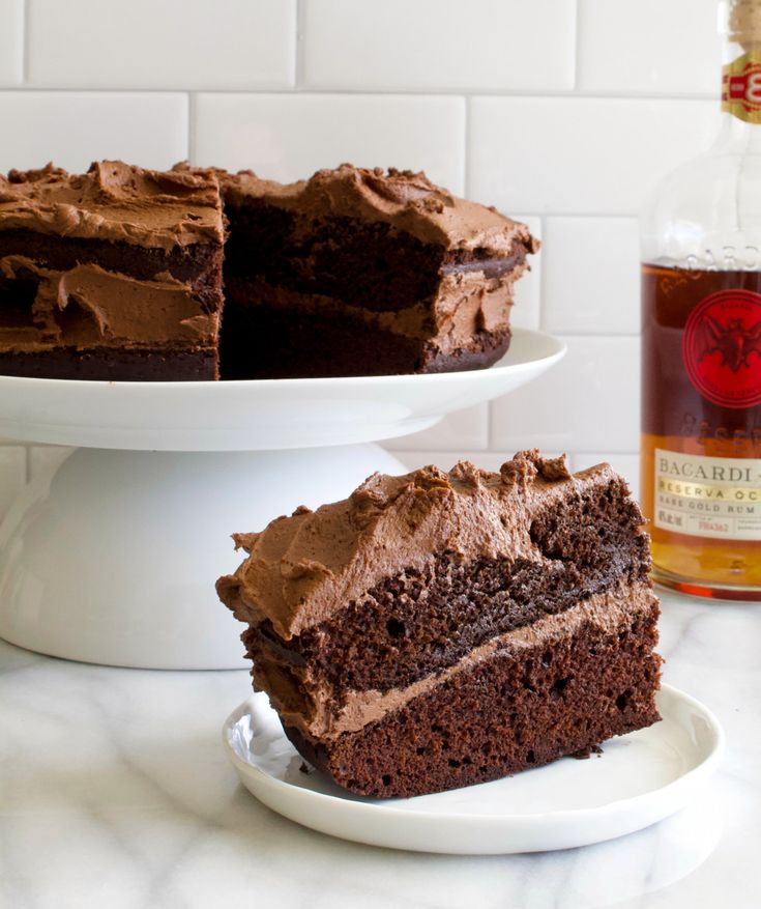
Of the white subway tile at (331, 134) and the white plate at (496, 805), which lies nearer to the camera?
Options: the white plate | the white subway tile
the white plate
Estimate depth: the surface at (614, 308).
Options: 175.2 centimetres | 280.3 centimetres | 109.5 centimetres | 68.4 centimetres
109.5 centimetres
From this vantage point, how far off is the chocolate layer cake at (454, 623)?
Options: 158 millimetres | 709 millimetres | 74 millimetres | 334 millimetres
709 millimetres
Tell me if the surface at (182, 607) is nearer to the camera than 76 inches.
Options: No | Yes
Yes
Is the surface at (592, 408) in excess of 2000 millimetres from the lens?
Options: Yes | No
No
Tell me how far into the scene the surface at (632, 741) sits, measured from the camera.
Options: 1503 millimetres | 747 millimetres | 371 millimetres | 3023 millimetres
747 millimetres
